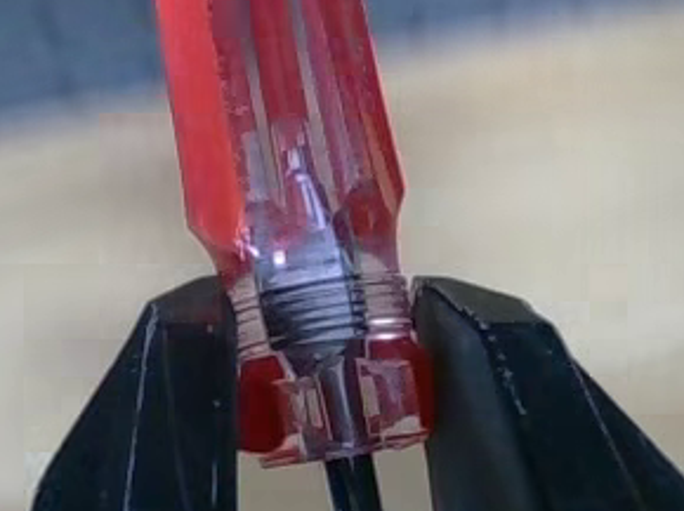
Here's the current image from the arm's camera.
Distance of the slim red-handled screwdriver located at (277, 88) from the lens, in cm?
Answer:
approx. 10 centimetres
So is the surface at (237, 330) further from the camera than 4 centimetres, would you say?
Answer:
yes
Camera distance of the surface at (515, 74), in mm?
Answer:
approx. 267 millimetres
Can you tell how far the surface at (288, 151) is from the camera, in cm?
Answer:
approx. 10 centimetres
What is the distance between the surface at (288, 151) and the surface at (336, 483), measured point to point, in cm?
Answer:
approx. 4 centimetres
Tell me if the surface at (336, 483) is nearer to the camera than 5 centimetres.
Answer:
no
